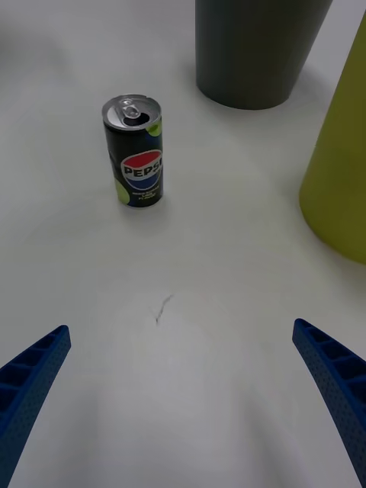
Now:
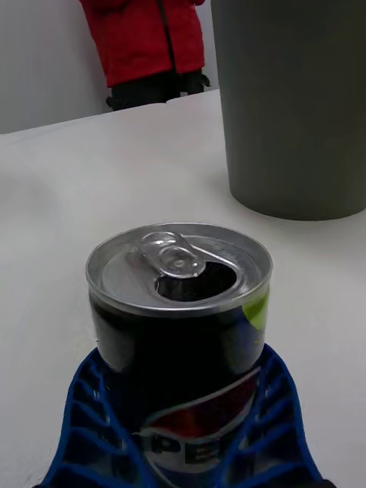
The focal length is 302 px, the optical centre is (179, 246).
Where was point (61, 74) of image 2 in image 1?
out of view
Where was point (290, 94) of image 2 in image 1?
[229, 17]
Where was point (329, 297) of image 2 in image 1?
[222, 150]
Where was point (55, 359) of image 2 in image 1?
[78, 156]
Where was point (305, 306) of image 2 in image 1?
[208, 152]
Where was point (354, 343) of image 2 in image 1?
[222, 170]
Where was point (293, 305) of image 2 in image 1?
[203, 151]
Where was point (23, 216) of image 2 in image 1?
[48, 73]
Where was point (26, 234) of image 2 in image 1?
[52, 88]
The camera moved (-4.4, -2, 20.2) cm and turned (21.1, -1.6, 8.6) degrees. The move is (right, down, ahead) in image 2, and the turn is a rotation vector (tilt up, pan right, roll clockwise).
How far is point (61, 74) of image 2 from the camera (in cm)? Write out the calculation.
Same point in image 1: out of view, so can't triangulate
Depth by eye ≈ 101.0 cm
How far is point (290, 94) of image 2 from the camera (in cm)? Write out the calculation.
Same point in image 1: (229, 17)
Lens distortion: too large to triangulate
Depth by eye ≈ 22.2 cm
